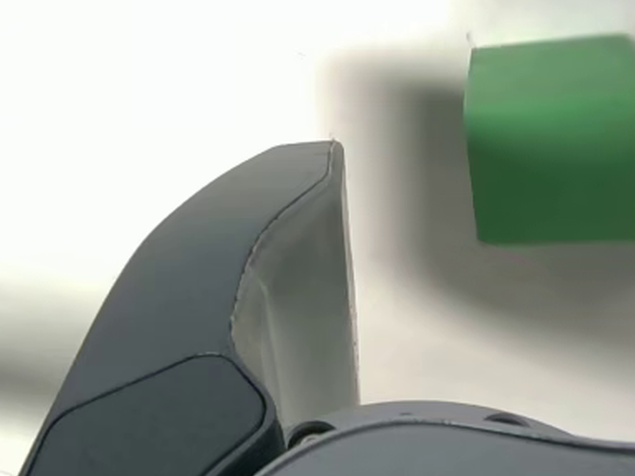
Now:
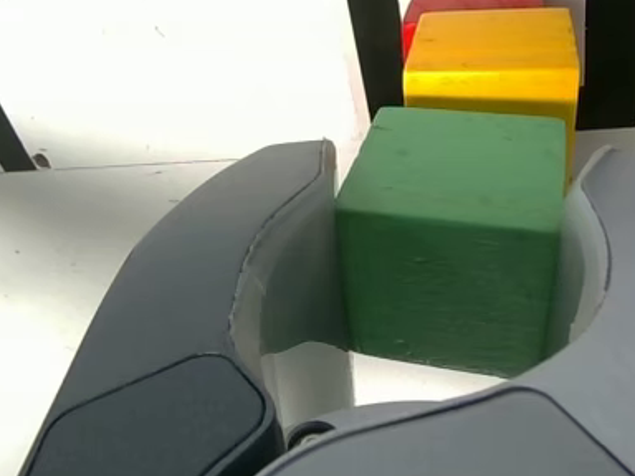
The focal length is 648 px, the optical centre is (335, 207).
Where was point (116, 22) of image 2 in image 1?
hidden
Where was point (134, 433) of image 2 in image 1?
on the gripper
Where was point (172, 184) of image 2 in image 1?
out of view
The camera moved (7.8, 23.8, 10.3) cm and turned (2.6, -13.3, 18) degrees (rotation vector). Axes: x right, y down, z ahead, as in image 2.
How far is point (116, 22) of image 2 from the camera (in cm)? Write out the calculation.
In image 1: hidden, so can't triangulate
Depth by eye ~ 25.4 cm
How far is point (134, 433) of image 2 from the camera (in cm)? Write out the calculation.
In image 1: it moves with the camera, so can't triangulate
Depth by eye ~ 6.8 cm
